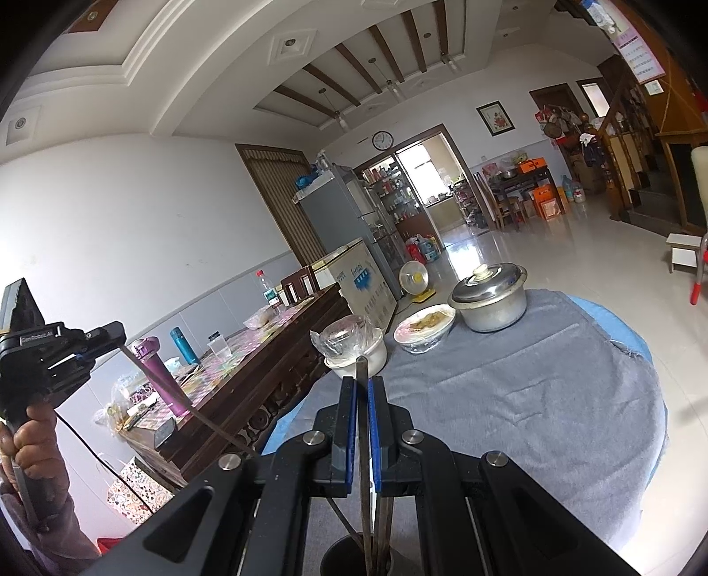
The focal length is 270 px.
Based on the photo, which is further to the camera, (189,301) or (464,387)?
(189,301)

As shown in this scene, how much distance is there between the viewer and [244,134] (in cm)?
249.6

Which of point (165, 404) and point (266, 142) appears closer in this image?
point (165, 404)

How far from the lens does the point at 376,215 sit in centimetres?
366.2

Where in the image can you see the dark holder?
(354, 554)

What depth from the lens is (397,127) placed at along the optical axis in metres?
3.890

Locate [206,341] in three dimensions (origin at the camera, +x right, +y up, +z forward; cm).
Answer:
(-101.2, -19.3, 160.4)

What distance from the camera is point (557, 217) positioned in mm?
2979

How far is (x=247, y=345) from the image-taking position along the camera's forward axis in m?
0.922

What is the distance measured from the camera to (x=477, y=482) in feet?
0.204

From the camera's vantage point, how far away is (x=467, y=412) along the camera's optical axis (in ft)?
1.413

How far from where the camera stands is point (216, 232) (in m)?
1.957

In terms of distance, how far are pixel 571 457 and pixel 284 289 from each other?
1.850m

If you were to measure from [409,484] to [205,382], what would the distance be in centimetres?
85.4

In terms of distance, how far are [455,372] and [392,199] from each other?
4586mm

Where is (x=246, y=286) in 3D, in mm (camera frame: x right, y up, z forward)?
(-918, 215, 2098)

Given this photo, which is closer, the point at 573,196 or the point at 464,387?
the point at 464,387

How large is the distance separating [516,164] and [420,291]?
2.866 meters
